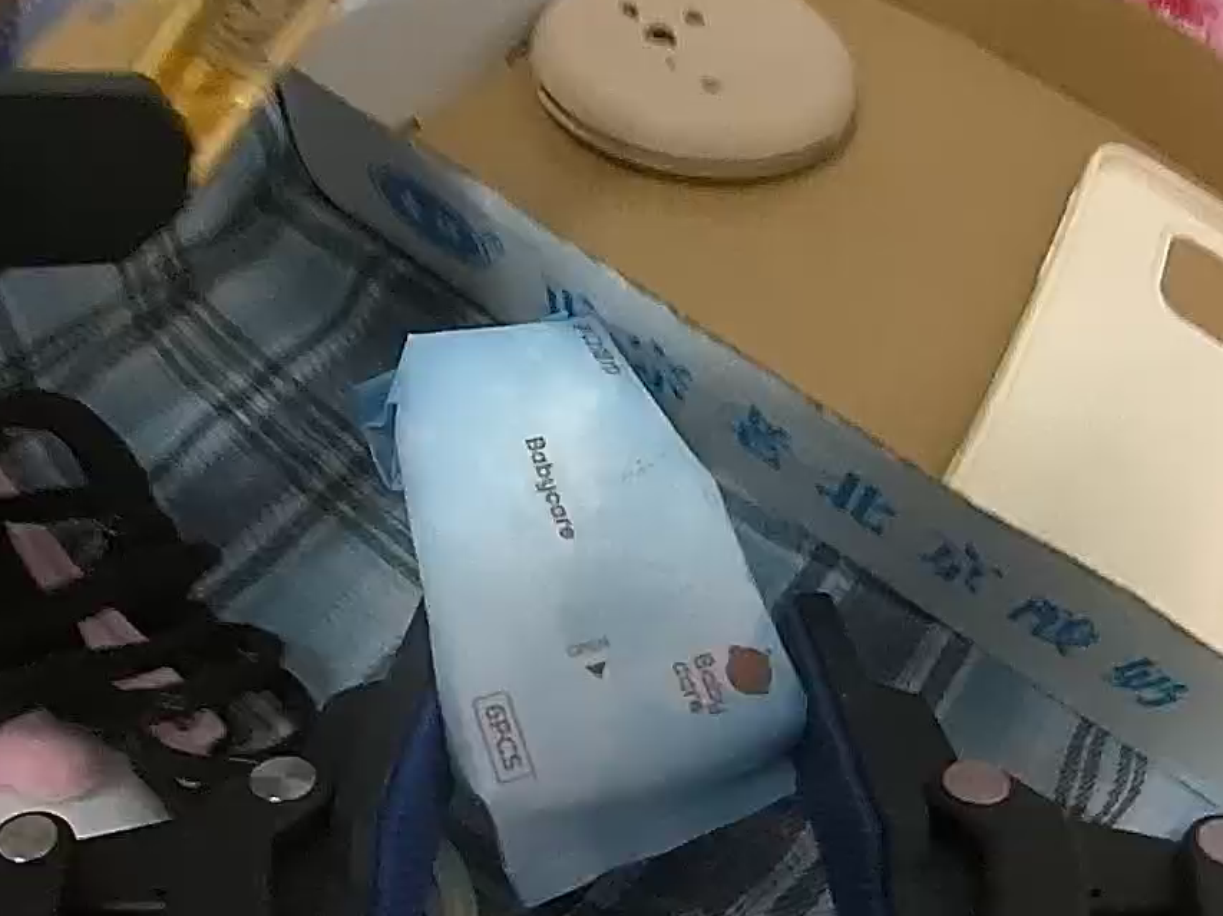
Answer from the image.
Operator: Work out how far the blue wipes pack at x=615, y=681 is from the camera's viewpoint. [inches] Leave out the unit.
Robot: 3.8
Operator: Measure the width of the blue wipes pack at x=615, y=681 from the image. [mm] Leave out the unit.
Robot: 40
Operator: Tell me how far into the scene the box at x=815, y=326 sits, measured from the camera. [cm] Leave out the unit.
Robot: 17.6
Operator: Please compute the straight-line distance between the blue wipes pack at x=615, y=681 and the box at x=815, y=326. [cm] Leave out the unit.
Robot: 10.0
